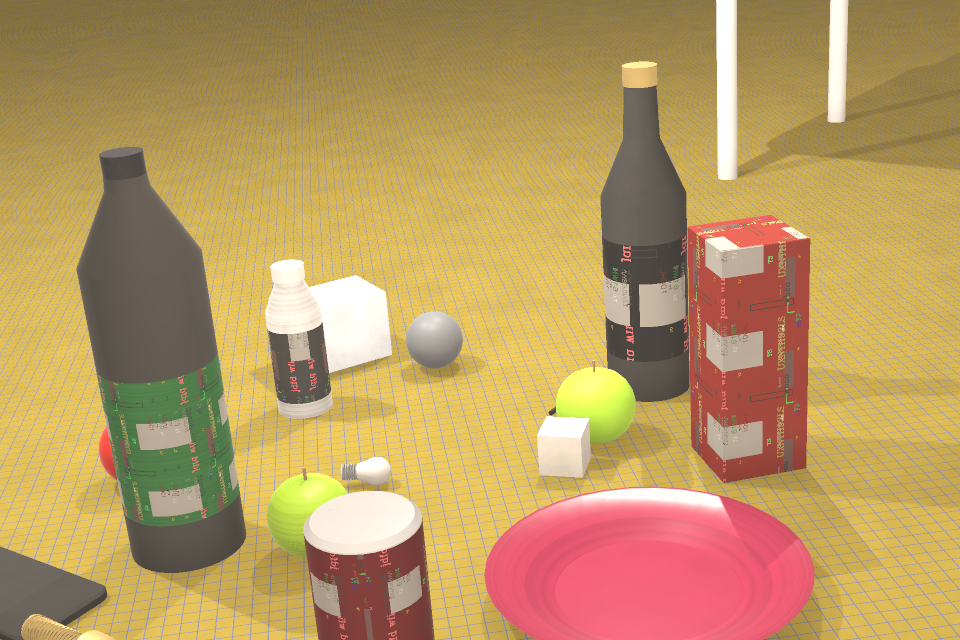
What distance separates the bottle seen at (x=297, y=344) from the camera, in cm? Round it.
119
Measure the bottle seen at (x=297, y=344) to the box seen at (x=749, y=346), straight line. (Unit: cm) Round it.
42
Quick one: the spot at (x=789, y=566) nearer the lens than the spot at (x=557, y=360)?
Yes.
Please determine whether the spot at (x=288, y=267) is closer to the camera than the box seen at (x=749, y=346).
No.
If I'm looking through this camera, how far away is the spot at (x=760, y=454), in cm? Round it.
104
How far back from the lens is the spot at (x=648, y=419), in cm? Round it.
116
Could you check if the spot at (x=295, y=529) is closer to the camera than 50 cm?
No.
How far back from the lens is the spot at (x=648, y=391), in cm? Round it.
119
